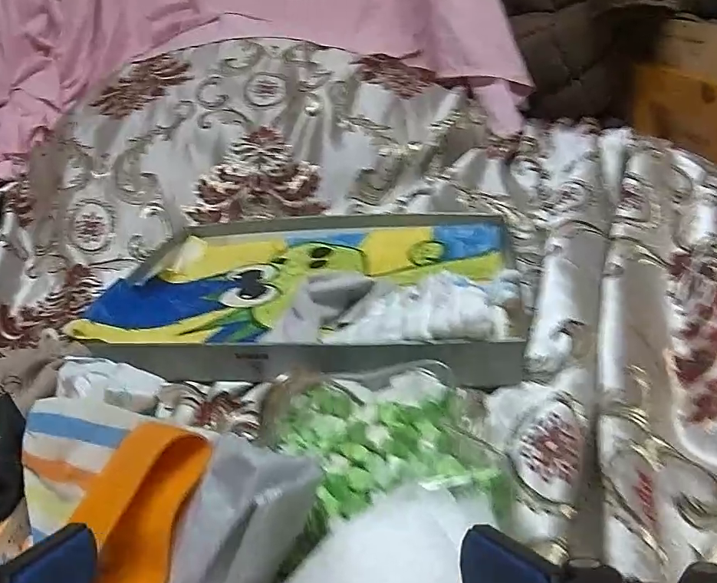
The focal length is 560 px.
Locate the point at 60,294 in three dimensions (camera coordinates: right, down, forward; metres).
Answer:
(-0.313, -0.006, 0.546)

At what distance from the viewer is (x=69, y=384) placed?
0.280 metres

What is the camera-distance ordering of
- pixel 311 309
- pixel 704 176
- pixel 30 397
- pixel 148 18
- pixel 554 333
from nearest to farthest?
1. pixel 30 397
2. pixel 554 333
3. pixel 311 309
4. pixel 704 176
5. pixel 148 18

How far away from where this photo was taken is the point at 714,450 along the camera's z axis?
0.301 meters

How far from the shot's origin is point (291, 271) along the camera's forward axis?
572mm

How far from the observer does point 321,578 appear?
201mm

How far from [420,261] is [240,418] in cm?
26.7

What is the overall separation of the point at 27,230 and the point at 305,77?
16.77 inches

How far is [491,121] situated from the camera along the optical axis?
78.1 centimetres

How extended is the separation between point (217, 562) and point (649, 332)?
0.316 metres

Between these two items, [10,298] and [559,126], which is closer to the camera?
[10,298]

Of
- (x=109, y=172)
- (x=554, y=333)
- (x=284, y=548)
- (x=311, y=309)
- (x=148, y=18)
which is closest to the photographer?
(x=284, y=548)

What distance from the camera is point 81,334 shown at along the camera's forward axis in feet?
1.365

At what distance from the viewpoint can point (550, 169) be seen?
70.5cm

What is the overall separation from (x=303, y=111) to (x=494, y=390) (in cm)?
47.7

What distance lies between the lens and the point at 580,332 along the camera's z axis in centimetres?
37.1

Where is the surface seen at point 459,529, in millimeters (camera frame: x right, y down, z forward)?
(41, 89, 203)

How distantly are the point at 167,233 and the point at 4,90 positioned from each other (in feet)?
2.548

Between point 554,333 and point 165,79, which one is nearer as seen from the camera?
point 554,333

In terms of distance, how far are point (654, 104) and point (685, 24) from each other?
12.8cm

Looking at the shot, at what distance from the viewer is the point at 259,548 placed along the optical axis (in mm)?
213

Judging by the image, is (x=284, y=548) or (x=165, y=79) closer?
(x=284, y=548)

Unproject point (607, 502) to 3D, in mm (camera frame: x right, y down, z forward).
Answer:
(123, 95, 241)
